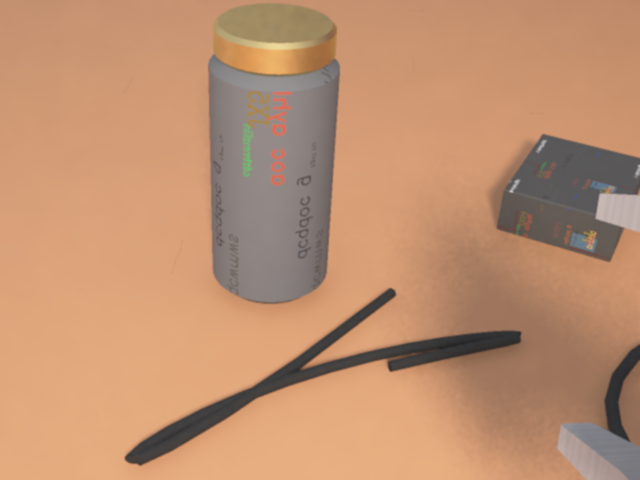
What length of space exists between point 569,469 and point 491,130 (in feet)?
1.038

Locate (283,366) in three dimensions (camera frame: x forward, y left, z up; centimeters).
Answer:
(40.2, 1.7, -5.8)

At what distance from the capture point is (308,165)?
15.89 inches

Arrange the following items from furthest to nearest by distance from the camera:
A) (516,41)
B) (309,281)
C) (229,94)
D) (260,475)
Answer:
(516,41), (309,281), (229,94), (260,475)

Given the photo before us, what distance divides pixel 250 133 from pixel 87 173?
19.6 cm

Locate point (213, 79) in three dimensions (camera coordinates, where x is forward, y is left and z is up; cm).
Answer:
(39.2, 4.7, 7.1)

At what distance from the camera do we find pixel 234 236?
42.4 centimetres

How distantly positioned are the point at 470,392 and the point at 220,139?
0.162 metres

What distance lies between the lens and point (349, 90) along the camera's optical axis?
676mm

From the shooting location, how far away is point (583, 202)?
0.495 m

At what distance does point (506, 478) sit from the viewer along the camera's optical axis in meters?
0.359

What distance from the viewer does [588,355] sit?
42.7 centimetres

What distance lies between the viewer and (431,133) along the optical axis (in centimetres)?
62.1

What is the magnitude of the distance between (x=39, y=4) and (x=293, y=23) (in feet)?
1.613

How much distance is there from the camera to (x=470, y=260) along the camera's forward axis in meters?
0.490

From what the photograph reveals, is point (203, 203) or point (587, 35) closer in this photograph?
point (203, 203)

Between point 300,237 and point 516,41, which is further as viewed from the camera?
point 516,41

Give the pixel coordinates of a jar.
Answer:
(272, 149)
